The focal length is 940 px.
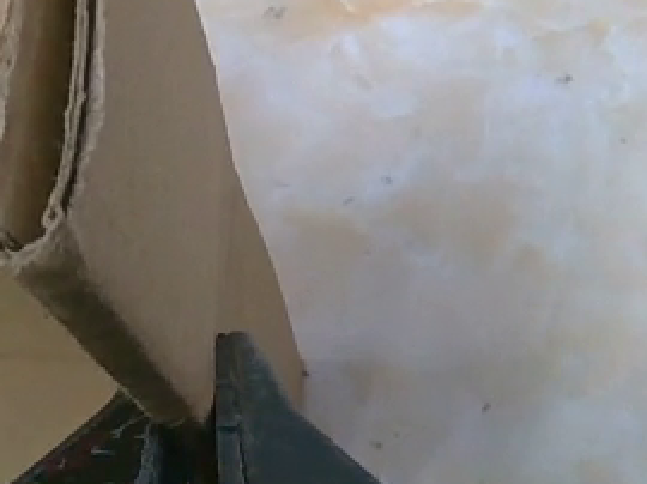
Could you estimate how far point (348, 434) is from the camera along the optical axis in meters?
0.240

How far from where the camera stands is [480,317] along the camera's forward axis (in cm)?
24.4

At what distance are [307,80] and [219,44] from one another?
0.104ft

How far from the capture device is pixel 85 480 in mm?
85

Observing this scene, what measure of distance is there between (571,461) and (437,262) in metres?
0.059

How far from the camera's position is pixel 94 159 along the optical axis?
0.256ft

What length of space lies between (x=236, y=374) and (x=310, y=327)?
130mm

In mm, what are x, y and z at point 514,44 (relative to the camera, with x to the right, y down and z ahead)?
(52, -54, 265)

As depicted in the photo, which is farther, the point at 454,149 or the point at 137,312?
the point at 454,149

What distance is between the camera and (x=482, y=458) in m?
0.233

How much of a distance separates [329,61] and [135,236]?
0.193 metres

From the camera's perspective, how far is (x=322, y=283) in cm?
25.4

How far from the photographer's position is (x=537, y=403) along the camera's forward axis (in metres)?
0.234

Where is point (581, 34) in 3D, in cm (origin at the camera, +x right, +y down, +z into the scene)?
(6.9, -5.6, 26.3)

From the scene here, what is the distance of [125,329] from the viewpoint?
0.283 feet

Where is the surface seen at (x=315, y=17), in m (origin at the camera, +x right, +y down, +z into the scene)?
(-0.003, -0.067, 0.281)

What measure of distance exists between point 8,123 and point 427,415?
18.2cm

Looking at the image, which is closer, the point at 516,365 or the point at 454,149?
the point at 516,365

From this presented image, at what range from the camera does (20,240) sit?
0.071 meters

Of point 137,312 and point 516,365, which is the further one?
point 516,365

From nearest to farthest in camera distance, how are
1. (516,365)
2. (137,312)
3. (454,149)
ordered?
(137,312), (516,365), (454,149)

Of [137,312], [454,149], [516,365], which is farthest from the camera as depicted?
[454,149]
